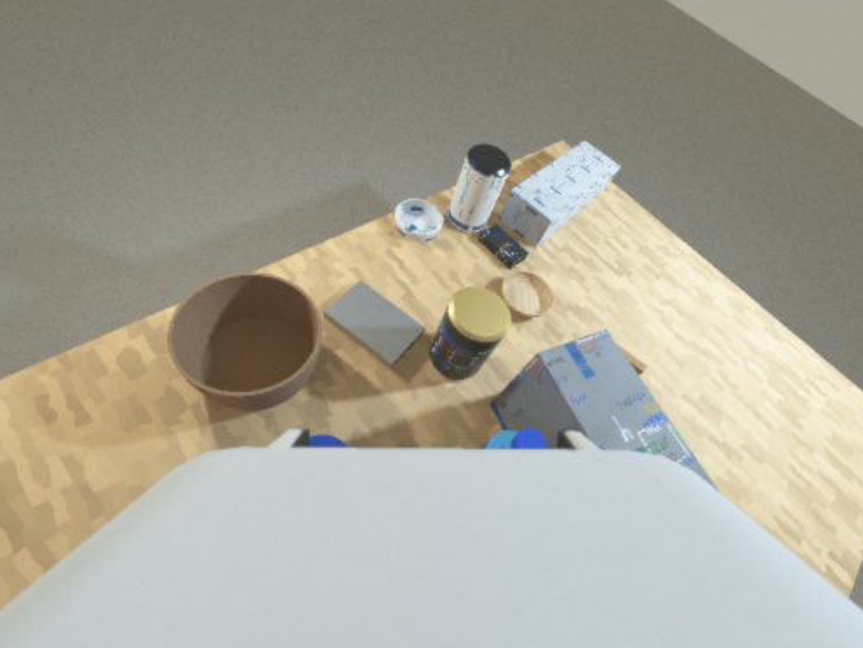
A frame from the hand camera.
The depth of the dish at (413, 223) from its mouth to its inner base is 1.8cm.
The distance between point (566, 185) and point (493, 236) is 16.2cm.
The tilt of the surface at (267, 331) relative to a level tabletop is 0 deg.
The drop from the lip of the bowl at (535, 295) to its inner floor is 1.6cm.
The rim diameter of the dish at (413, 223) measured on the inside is 6.9cm.
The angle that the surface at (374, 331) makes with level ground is 0 deg.
